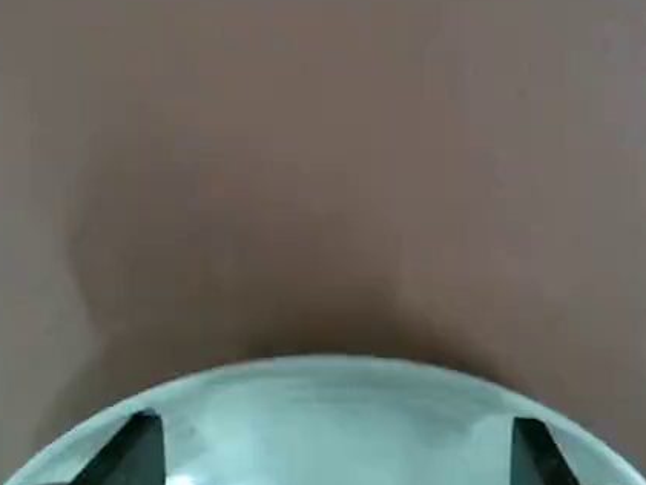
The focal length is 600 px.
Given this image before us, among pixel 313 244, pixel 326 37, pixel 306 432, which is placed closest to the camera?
pixel 326 37

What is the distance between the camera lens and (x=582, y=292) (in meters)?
0.14

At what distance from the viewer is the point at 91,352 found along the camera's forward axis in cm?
14.9

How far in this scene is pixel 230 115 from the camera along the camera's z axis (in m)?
0.12

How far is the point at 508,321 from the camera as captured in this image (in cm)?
14.1

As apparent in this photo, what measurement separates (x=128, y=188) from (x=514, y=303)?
0.298ft

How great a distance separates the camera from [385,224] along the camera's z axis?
0.428 ft

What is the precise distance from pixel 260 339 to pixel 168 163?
0.160 ft

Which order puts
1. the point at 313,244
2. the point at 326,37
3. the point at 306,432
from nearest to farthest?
the point at 326,37 < the point at 313,244 < the point at 306,432

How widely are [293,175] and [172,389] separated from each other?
55 millimetres

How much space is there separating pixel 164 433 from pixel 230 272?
0.147ft

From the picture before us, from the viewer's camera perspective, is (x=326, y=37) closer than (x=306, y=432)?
Yes

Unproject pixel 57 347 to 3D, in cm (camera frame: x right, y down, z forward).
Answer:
(-6.3, 2.5, 14.9)

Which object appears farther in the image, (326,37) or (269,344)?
(269,344)

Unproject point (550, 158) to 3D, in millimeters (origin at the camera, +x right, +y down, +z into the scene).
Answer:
(48, -18, 122)

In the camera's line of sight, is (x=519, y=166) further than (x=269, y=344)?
No

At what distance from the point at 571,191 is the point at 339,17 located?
0.06 meters

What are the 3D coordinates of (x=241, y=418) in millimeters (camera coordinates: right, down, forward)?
(-20, 44, 153)

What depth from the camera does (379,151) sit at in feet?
0.40

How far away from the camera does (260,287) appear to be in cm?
13.9

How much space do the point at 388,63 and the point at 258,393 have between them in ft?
0.28

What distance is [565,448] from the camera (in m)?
0.14

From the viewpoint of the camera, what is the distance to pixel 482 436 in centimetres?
15.2
